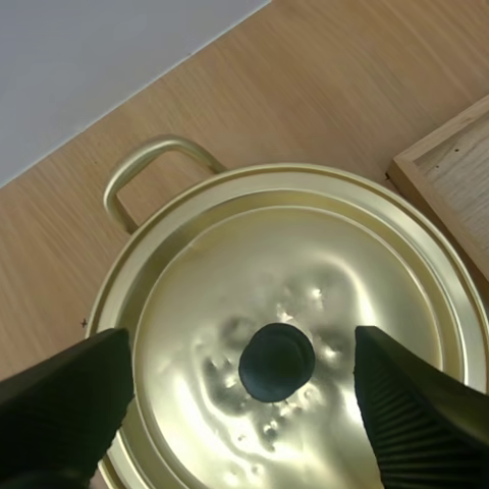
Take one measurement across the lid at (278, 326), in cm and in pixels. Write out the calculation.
Actual span ≈ 16.8 cm
Endpoints: (91, 326), (488, 326)
Apparent span = 488 - 91 = 397 px
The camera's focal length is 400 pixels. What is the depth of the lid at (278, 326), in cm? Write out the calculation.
Distance from the camera = focal length · actual span / apparent span = 400 · 16.8 / 397 = 16.9 cm
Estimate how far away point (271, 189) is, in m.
0.179
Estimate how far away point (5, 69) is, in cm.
21.0
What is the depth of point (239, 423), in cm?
16.2
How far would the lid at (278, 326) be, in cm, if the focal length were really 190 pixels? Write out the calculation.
Distance from the camera = focal length · actual span / apparent span = 190 · 16.8 / 397 = 8.0 cm
